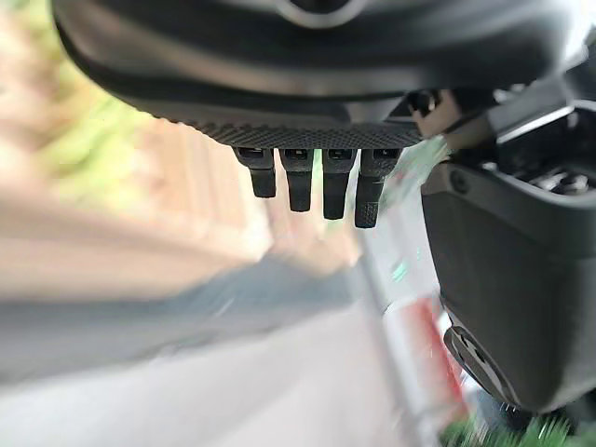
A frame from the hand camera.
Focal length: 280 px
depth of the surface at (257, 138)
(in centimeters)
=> 8.1 cm
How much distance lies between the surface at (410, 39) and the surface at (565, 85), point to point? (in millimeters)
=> 31 mm
